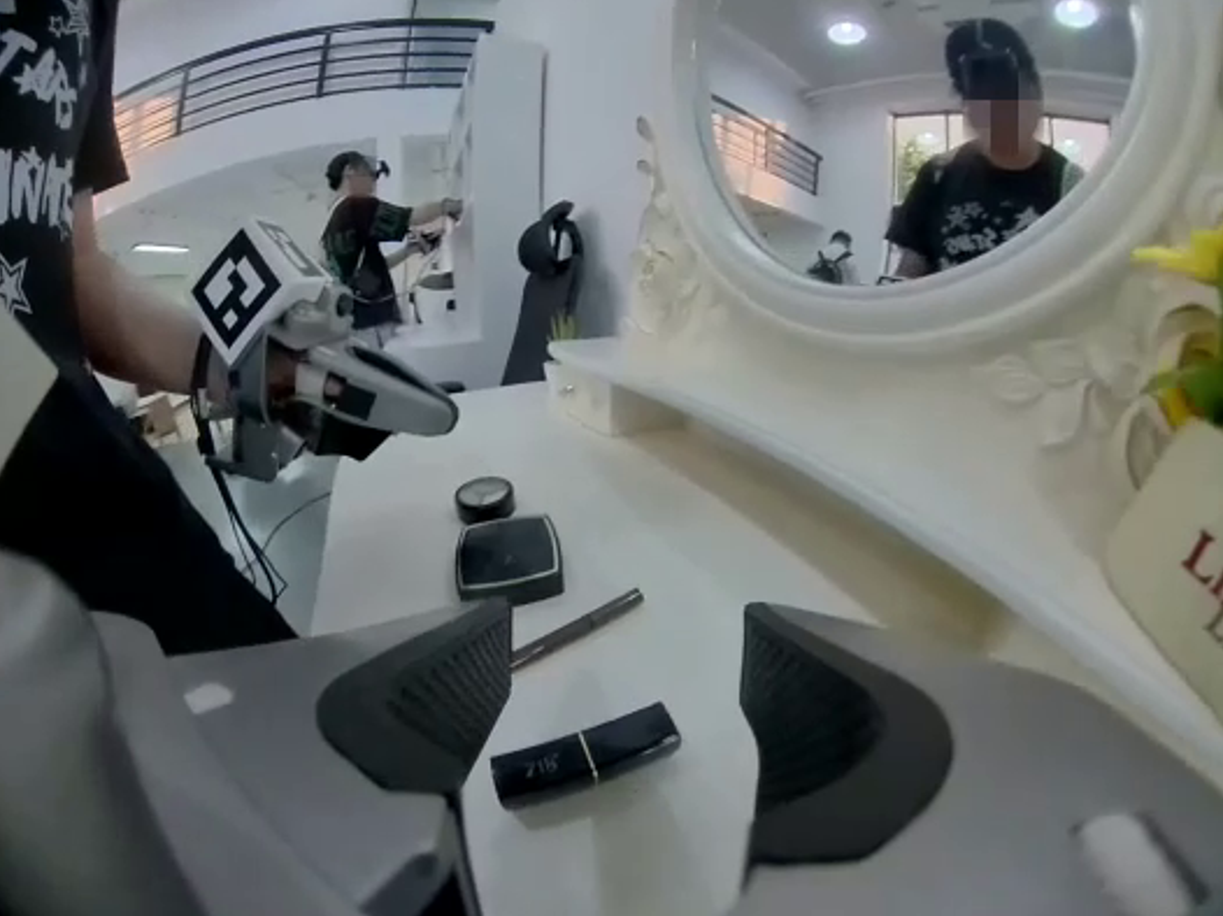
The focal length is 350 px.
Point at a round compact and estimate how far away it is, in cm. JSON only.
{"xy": [487, 498], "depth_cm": 26.8}
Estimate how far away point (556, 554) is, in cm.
21.1
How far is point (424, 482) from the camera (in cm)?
32.1
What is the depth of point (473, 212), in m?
1.06
